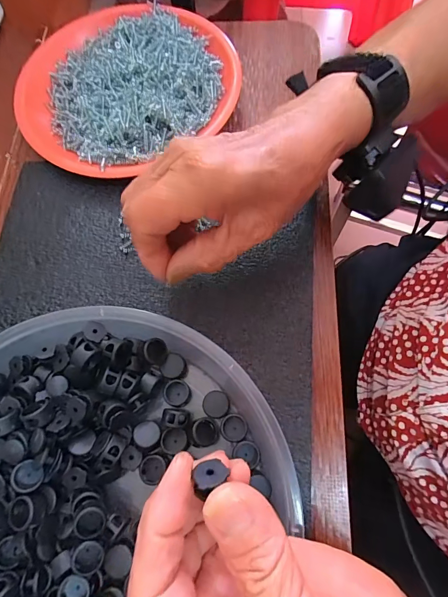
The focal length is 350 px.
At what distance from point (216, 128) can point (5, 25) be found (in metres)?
0.291

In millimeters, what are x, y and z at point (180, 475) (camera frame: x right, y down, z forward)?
(-15, 63, 127)

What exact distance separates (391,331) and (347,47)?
1.075 m

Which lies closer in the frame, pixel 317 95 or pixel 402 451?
pixel 317 95

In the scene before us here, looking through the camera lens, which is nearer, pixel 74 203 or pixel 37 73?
pixel 74 203

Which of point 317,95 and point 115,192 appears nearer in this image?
point 317,95

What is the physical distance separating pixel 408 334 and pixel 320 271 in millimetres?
102

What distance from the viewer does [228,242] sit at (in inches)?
7.65

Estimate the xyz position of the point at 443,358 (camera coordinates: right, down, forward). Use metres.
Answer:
(0.161, 0.044, 0.257)

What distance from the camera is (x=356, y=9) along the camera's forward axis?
0.932 meters

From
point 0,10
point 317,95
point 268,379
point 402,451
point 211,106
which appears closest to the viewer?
point 317,95

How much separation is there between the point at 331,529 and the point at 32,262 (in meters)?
0.282

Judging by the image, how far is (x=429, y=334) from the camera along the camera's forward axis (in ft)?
0.923

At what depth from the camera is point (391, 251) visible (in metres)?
0.393

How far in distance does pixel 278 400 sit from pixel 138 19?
361mm

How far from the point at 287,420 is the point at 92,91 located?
12.34 inches

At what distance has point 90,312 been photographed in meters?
0.229

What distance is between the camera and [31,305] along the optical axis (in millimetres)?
267

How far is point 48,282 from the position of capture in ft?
0.897

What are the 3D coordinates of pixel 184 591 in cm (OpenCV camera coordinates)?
(-1.4, 10.1, 12.3)

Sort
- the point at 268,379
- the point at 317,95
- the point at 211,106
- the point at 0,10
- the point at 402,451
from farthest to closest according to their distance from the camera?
the point at 0,10 > the point at 211,106 > the point at 402,451 > the point at 268,379 > the point at 317,95

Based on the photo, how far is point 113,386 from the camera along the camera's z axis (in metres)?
0.215

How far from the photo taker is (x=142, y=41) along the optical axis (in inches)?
12.74
